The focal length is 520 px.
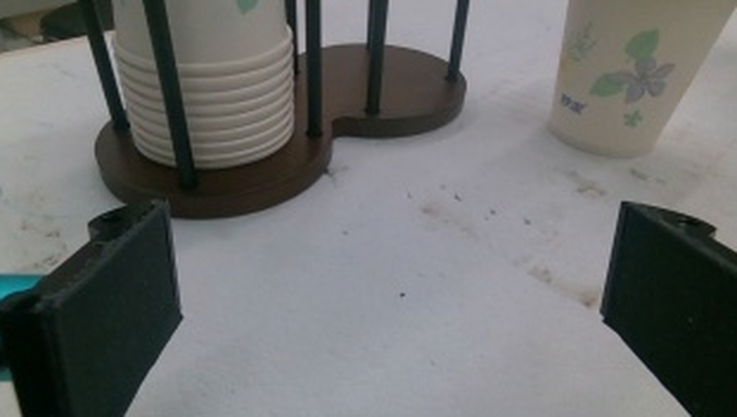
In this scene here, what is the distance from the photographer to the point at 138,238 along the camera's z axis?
0.086 meters

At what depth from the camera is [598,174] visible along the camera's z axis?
246 millimetres

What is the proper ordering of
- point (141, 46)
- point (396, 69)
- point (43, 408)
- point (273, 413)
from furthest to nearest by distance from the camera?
1. point (396, 69)
2. point (141, 46)
3. point (273, 413)
4. point (43, 408)

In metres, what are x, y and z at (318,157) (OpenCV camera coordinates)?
(-0.022, -0.022, 0.227)

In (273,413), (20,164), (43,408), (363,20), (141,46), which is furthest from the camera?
(363,20)

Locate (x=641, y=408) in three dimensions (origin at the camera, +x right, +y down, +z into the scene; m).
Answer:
(0.076, 0.056, 0.145)

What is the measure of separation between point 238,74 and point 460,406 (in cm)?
13.7

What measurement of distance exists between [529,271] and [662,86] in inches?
4.62

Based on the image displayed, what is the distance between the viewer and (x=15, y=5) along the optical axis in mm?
1409

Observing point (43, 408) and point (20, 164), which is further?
point (20, 164)

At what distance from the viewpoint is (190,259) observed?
0.183 meters

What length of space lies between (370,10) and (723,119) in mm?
218

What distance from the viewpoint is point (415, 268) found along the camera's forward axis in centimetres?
18.6

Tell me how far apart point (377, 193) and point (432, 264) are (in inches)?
1.90

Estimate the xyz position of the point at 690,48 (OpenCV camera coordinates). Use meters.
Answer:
(0.137, -0.068, 0.226)

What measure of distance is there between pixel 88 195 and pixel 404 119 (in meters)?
0.149

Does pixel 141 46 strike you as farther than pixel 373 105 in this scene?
No

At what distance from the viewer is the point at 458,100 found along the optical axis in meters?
0.282

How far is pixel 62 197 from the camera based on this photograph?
0.208 metres

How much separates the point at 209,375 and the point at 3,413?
0.051 m

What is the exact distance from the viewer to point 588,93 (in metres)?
0.248

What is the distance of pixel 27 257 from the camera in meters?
0.178

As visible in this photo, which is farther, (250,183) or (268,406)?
(250,183)
